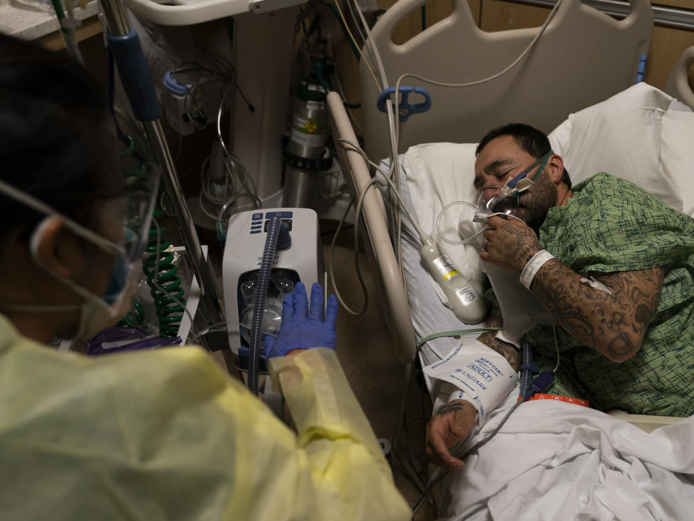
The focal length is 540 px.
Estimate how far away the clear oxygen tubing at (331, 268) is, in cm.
137.7
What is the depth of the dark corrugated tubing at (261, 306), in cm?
103.6
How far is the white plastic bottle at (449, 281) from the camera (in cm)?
150.9
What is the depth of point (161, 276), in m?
1.23
